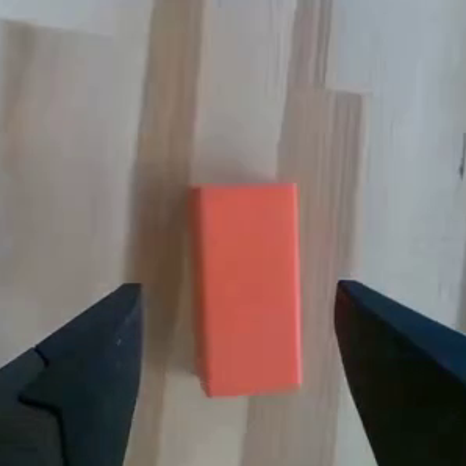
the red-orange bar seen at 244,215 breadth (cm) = 2.9
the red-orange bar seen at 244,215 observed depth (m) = 0.143
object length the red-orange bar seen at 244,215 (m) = 0.059
